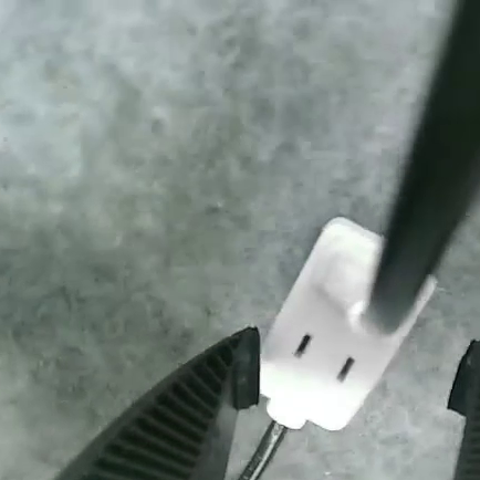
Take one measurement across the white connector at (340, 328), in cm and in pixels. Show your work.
Actual span: about 5.2 cm
Endpoints: (288, 426), (376, 263)
Span in the image = sqrt((376 - 288)^2 + (426 - 263)^2) = 185 px
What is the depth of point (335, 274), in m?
0.126
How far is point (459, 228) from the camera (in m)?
0.133
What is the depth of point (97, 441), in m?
0.085
